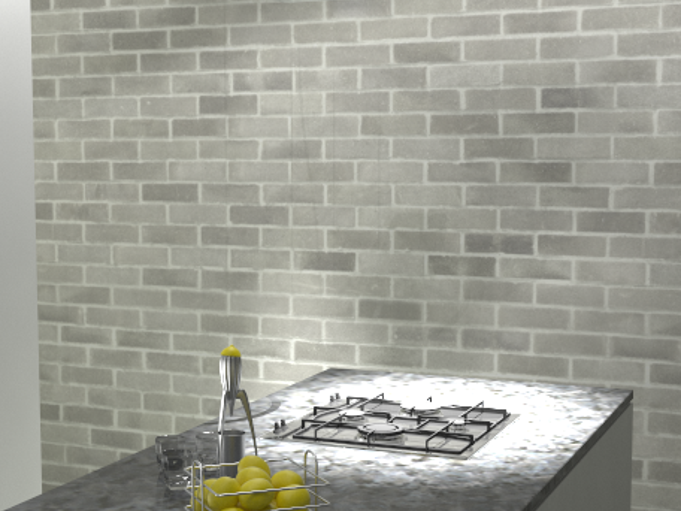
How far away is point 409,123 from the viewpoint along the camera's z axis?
16.3 ft

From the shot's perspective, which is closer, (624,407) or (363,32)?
(624,407)

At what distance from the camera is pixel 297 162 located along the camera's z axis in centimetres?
513

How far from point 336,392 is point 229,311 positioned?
187 centimetres

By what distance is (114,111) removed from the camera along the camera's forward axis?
5.41 metres

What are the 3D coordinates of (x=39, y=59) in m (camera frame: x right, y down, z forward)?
(-1.27, -0.83, 5.52)

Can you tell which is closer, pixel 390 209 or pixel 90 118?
pixel 390 209

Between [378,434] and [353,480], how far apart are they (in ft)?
1.00

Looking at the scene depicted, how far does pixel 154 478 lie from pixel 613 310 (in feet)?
8.01

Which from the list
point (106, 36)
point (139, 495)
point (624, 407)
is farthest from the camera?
point (106, 36)

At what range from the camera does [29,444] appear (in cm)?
430

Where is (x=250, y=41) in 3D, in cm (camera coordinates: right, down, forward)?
(-35, -84, 516)

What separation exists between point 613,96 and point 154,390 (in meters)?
2.18

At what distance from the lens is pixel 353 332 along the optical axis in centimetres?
511

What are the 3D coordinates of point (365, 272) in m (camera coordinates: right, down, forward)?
(0.09, 0.07, 5.07)

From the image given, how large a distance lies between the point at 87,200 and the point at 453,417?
103 inches

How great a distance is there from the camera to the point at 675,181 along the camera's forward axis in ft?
15.2

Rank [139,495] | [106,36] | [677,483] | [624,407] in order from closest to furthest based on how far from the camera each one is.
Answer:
[139,495]
[624,407]
[677,483]
[106,36]

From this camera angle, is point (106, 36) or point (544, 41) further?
point (106, 36)

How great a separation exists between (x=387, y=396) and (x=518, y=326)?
4.47ft

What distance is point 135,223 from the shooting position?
5417mm

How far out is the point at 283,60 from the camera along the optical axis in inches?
202

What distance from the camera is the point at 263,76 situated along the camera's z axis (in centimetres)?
516
